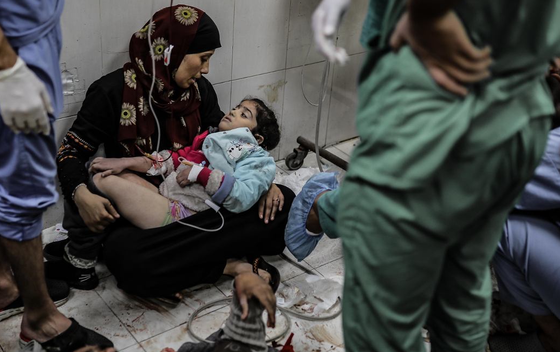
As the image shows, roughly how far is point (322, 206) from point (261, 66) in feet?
2.86

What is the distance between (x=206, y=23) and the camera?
2.07 meters

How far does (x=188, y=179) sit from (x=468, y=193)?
114 centimetres

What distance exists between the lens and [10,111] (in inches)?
54.0

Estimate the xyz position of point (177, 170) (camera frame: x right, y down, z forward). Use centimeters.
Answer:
(-32, -2, 210)

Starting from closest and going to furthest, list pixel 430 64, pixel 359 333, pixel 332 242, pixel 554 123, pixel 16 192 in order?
1. pixel 430 64
2. pixel 359 333
3. pixel 16 192
4. pixel 554 123
5. pixel 332 242

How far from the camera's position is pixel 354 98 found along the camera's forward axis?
2.95 m

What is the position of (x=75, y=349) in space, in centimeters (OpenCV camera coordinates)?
(-45, 38, 148)

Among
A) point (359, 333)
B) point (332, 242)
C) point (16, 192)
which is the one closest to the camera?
point (359, 333)

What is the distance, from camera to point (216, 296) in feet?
6.75

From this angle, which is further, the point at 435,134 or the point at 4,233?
the point at 4,233

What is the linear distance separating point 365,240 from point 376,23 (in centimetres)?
35

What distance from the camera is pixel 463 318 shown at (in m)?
1.22

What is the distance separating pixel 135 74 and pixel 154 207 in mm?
420

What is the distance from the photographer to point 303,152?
9.15ft

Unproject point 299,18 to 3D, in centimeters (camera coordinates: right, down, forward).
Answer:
(7, -61, 259)

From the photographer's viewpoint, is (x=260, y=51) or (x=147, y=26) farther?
(x=260, y=51)

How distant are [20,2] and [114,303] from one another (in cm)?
96

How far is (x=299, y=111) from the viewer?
9.28 ft

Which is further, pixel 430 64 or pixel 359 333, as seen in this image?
pixel 359 333

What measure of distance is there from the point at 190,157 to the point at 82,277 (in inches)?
19.6

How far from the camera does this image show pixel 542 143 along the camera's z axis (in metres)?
1.06

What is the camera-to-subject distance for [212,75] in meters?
2.44
